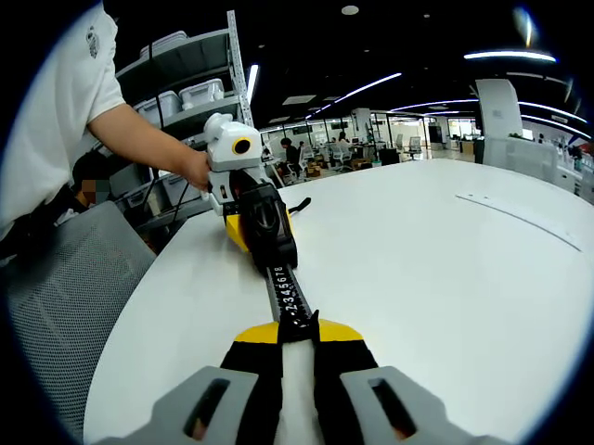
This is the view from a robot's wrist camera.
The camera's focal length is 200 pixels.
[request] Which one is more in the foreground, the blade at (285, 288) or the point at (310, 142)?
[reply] the blade at (285, 288)
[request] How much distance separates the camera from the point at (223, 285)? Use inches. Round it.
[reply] roughly 8 in
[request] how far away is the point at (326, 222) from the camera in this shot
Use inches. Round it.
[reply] roughly 12 in
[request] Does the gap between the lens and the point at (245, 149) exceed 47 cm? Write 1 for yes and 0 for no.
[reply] 0
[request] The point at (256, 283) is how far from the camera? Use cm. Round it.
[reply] roughly 19 cm
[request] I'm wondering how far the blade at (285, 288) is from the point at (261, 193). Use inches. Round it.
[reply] roughly 4 in
